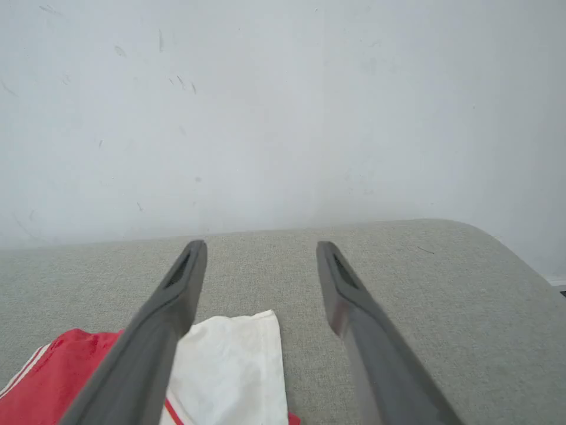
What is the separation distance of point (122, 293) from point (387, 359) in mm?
341

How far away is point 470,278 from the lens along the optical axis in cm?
33.3

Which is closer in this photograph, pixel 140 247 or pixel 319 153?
pixel 140 247

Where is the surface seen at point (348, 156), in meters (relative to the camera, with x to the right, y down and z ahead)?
(0.110, -0.095, 0.511)

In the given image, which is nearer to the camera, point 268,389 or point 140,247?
point 268,389

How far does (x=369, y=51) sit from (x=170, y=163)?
0.359 m

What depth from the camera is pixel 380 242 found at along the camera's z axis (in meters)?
0.407

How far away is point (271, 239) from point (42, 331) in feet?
0.970

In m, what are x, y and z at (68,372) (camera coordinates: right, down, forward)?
(-0.179, 0.133, 0.218)

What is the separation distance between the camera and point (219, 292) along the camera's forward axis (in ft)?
1.076

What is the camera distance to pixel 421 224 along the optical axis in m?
0.449

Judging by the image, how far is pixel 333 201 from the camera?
1.806 ft

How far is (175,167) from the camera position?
51.0cm

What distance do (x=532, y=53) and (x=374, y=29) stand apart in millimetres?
235

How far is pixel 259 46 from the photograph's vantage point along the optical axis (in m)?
0.433

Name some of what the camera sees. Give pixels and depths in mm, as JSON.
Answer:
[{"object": "white sleeve", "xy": [234, 366], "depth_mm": 234}]

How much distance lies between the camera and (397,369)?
0.062m

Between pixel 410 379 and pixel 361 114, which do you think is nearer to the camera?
pixel 410 379
